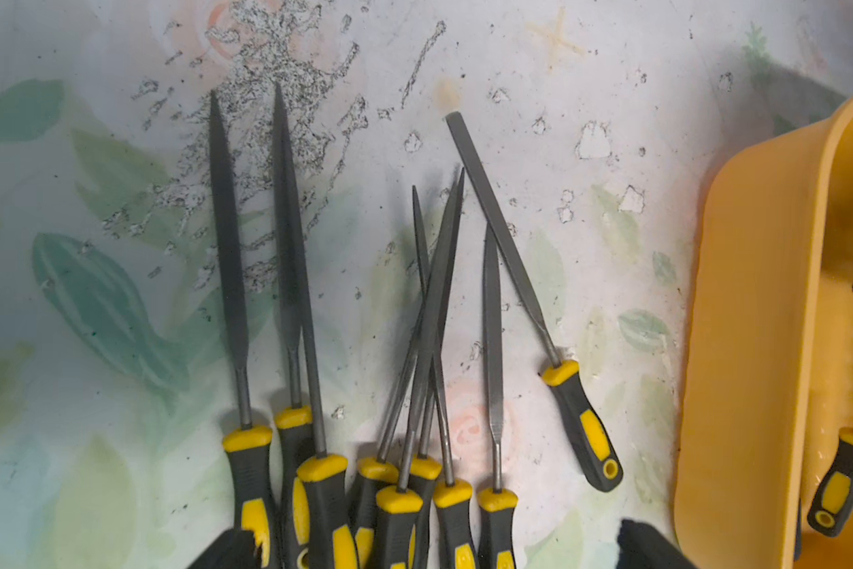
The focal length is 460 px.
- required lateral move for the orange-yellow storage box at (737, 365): Right
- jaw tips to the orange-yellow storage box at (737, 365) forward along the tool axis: 0.105 m
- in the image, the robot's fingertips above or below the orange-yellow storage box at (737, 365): Below
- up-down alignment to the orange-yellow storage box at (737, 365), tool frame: 0.045 m down
